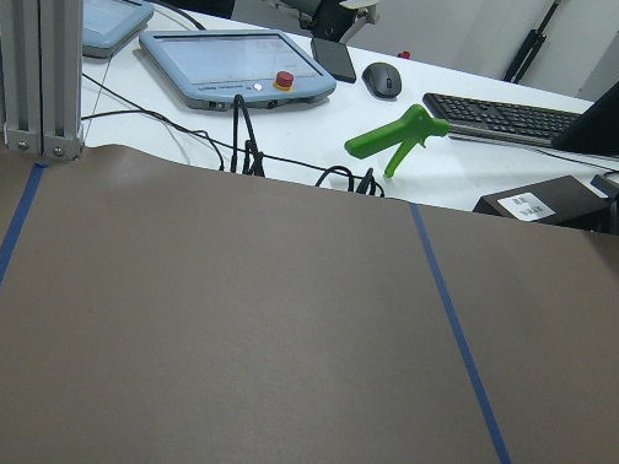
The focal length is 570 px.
What distance is the spot at column 329, row 333 from the camera at?
1. 131 mm
2. 253 mm
3. 68 mm
4. 487 mm
Answer: 4
What distance separates the spot at column 143, row 252 from the spot at column 194, row 171?
1. 98 mm
2. 49 mm
3. 69 mm
4. 140 mm
Answer: 4
depth check: the spot at column 194, row 171 beyond the spot at column 143, row 252?
1. Yes
2. No
Answer: 1
I need the actual distance from the spot at column 296, row 305 to the spot at column 203, row 346, not the on-screen one.
1. 51 mm
2. 99 mm
Answer: 2
What's the depth to the spot at column 296, row 305?
1. 255 mm
2. 501 mm
Answer: 2
How much distance separates the camera from the spot at column 351, row 348?
1. 1026 mm
2. 226 mm
3. 2187 mm
4. 481 mm
Answer: 4
